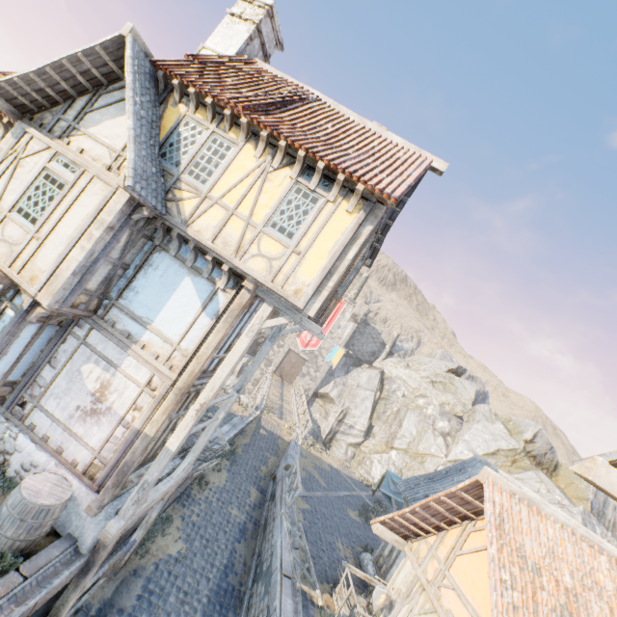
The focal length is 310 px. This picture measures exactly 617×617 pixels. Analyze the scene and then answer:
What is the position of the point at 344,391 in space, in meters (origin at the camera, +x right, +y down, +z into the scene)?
(4.91, 11.34, 41.94)

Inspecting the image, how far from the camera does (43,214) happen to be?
274 inches

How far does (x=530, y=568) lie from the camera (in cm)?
538

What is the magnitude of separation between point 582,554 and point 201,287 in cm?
962

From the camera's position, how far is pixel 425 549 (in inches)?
301

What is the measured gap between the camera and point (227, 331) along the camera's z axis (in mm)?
7172

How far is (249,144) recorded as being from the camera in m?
7.35

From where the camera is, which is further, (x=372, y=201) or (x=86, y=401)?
(x=86, y=401)

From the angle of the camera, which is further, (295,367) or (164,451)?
(295,367)

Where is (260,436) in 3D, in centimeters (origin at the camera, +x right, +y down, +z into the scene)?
(-314, 840, 2028)

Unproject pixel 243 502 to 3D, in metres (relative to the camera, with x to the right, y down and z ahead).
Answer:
(-3.05, 9.12, 14.48)

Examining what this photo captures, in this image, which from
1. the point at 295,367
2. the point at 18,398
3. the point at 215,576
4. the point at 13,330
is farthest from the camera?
the point at 295,367

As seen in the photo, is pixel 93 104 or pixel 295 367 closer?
pixel 93 104

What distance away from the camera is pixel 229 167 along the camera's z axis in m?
7.29

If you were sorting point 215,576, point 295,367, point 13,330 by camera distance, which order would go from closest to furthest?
point 13,330 → point 215,576 → point 295,367

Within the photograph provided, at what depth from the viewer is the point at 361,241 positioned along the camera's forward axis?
22.6 ft

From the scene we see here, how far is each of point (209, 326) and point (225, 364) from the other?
3.34 feet

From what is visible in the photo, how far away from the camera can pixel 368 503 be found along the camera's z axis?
19672mm

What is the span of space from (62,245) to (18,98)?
13.5 ft

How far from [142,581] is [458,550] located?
9.24 metres

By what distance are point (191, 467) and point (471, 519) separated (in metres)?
7.99

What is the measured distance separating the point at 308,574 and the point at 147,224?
11710 mm

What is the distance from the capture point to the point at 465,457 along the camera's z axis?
31266 mm
